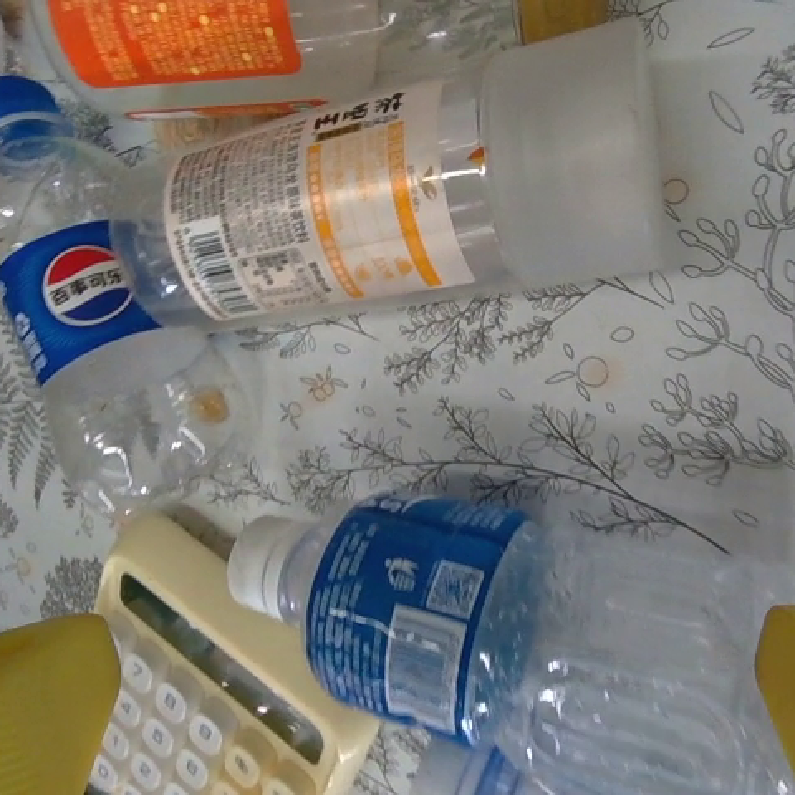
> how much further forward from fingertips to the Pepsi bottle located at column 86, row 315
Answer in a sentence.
Looking down the gripper's axis, the fingertips are behind the Pepsi bottle located at column 86, row 315 by 4.8 inches.
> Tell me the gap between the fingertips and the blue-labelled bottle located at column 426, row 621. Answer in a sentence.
From the end effector fingertips to the blue-labelled bottle located at column 426, row 621 it is 2.5 inches.
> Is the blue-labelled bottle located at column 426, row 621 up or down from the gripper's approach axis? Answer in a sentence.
To aim directly at the blue-labelled bottle located at column 426, row 621, the end effector must shift, in its own frame, down.
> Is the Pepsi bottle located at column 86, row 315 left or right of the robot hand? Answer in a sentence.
Measured against the claw, the Pepsi bottle located at column 86, row 315 lies left.
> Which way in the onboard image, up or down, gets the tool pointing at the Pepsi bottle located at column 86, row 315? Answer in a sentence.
To point straight at the Pepsi bottle located at column 86, row 315, the robot's hand shifts in its camera picture up.
